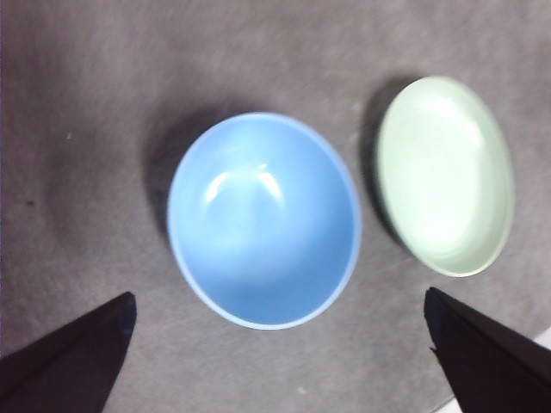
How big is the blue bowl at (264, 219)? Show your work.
Actual size ~ 13.8 cm
Edge pixels: (216, 124), (312, 317)
Size in the image = sqrt((312 - 216)**2 + (317 - 124)**2) = 216 px
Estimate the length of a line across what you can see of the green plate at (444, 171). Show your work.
Actual size ~ 19.9 cm
Edge pixels: (425, 77), (465, 275)
Size in the image = sqrt((465 - 425)**2 + (275 - 77)**2) = 202 px
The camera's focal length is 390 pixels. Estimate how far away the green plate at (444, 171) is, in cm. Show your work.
Depth = focal length * actual size / size in the image = 390 * 19.9 / 202 = 38.4 cm
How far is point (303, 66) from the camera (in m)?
0.343
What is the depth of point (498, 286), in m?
0.453
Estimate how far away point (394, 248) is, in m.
0.374
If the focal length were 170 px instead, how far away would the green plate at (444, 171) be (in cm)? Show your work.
Depth = focal length * actual size / size in the image = 170 * 19.9 / 202 = 16.7 cm
